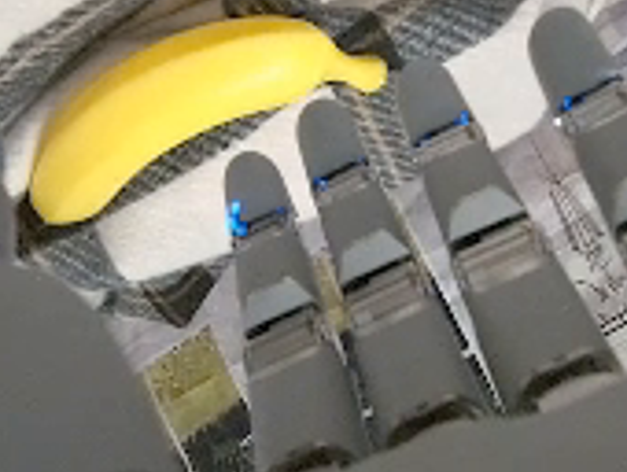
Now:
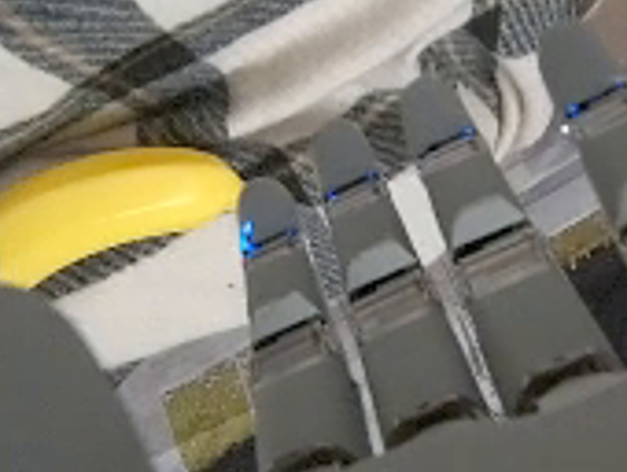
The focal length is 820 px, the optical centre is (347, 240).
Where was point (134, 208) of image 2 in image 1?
[225, 87]
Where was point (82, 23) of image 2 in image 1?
out of view
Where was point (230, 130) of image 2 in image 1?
out of view
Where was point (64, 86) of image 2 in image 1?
out of view
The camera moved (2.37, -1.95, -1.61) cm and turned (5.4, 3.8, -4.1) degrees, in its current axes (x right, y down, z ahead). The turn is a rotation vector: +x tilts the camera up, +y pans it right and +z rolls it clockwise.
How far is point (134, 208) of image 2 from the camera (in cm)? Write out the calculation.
In image 1: (225, 87)
Lens distortion: small, but non-square pixels can throw off triangulation
Estimated depth ≈ 33.3 cm
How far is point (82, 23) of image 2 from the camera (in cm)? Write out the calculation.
In image 1: out of view, so can't triangulate
Estimated depth ≈ 27.3 cm
